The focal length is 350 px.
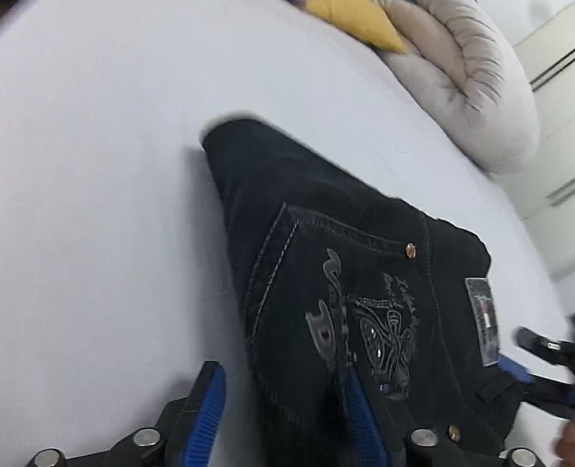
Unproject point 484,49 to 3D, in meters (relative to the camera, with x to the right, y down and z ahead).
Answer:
(0.595, -0.597, 0.838)

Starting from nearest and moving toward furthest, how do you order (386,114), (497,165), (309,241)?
(309,241) → (386,114) → (497,165)

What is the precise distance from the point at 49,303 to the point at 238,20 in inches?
21.55

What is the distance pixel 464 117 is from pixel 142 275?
1.056 metres

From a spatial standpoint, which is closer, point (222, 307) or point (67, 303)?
point (67, 303)

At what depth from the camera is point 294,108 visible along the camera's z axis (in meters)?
0.414

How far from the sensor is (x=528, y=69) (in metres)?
2.216

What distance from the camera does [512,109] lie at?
2.855ft

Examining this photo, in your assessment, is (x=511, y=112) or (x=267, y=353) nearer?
(x=267, y=353)

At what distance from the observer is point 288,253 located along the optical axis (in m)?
0.169

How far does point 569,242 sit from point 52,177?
10.387ft

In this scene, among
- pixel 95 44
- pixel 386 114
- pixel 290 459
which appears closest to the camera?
pixel 290 459

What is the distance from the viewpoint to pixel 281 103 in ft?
1.305

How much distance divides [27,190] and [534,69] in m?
3.353

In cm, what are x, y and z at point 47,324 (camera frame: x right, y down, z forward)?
(-11.1, 3.7, 12.8)

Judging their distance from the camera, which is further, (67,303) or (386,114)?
(386,114)

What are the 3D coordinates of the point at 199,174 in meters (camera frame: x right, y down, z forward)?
(-0.063, -0.044, 0.244)

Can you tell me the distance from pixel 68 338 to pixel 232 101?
275 millimetres

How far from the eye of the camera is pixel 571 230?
7.055 ft

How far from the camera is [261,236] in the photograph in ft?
0.573

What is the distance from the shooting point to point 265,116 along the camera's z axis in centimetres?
35.4

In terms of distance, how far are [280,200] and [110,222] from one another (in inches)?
3.79

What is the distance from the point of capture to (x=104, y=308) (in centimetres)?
15.1
